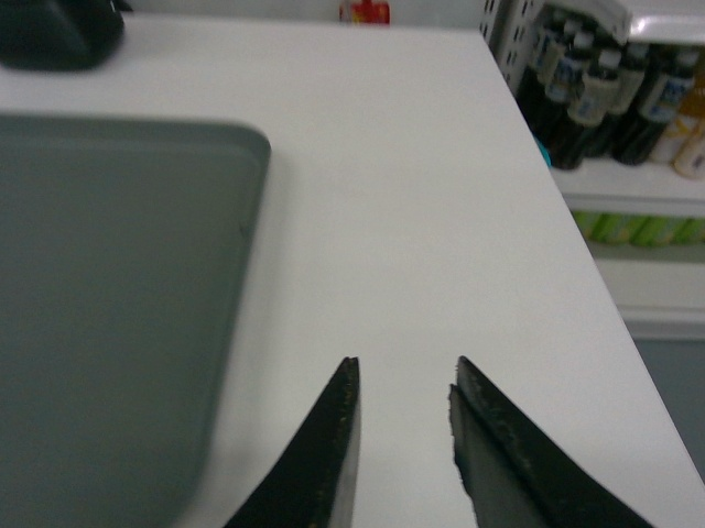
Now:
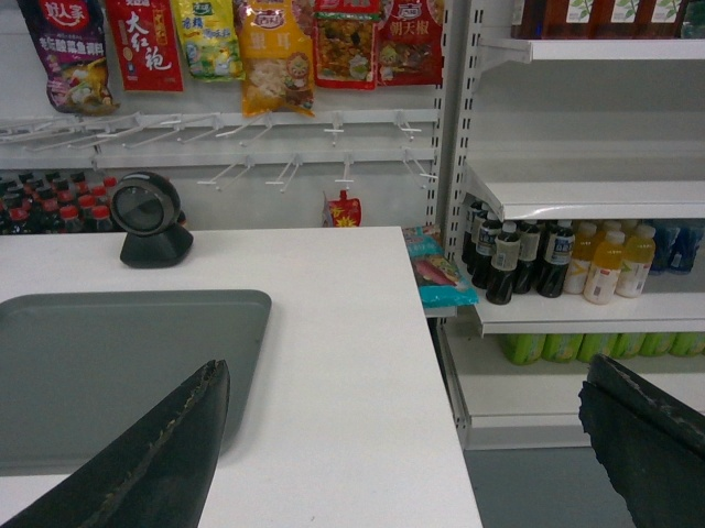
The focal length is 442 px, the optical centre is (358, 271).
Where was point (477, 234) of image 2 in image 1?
[551, 69]
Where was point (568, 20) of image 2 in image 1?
out of view
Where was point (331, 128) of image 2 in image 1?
out of view
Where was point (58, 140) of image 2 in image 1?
out of view
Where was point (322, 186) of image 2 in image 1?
out of view
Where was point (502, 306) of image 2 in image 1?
[571, 173]
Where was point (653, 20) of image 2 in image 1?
out of view
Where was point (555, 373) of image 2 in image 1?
[604, 259]
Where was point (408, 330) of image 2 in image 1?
[534, 220]
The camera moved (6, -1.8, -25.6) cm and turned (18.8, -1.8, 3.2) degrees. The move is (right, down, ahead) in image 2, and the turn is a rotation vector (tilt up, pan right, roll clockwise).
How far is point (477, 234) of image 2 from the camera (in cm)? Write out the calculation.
Same point in image 1: (551, 69)
Lens distortion: small
With the camera's turn undone = (551, 69) rotated by (-18.8, 1.8, -3.2) degrees = (543, 215)
Disparity in x = 543 - 477 = 66 px
Pixels from centre = 543 - 358 = 185 px
Depth = (focal length * move right - pixels from centre * move ahead) / disparity = (442 * 6 - 185 * (-25.6)) / 66 = (2652 - (-4736)) / 66 = 7388 / 66 = 111.9 cm
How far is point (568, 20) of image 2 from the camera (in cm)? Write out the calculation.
Same point in image 1: out of view, so can't triangulate
Estimated depth ~ 81.9 cm
